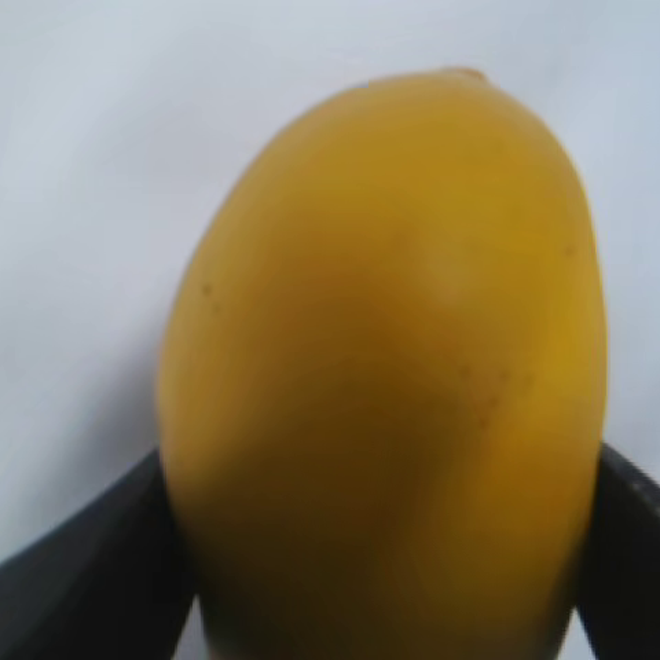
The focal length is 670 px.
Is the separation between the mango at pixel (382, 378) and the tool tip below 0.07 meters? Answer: Yes.
